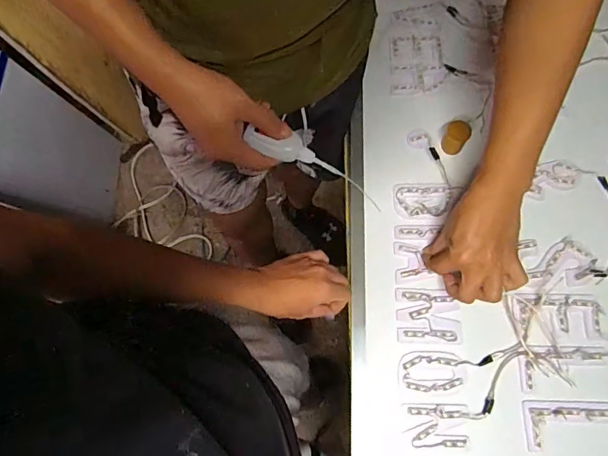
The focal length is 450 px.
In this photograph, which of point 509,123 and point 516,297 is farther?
point 516,297

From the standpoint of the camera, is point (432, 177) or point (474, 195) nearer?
point (474, 195)

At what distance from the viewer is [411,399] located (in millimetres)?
552

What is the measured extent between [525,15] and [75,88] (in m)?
0.851

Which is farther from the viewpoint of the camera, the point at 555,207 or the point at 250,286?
the point at 555,207

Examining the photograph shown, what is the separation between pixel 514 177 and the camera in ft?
1.601

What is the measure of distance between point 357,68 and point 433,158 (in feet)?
0.542

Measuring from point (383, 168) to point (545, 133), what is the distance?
0.221m

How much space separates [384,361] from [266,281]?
0.195 m

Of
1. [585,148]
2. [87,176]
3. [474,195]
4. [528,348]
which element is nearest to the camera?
[474,195]

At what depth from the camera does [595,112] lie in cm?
63.9

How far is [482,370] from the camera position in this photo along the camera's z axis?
55.7cm

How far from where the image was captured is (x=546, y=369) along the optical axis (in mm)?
553

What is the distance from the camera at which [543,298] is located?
57.5 cm

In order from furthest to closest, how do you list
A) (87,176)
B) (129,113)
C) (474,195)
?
(87,176) > (129,113) > (474,195)

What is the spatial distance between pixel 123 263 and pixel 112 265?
0.011 metres

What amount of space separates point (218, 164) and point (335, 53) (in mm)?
266

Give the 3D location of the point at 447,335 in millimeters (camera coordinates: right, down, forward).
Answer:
(183, 137, 572)

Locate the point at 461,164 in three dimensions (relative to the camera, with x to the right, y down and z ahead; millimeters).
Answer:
(224, -90, 635)

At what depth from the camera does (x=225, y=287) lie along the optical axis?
0.468m

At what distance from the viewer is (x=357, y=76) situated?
2.057ft

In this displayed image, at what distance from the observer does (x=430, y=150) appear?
638mm

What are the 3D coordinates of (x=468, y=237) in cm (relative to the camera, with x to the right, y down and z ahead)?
(18.7, 1.0, 50.9)
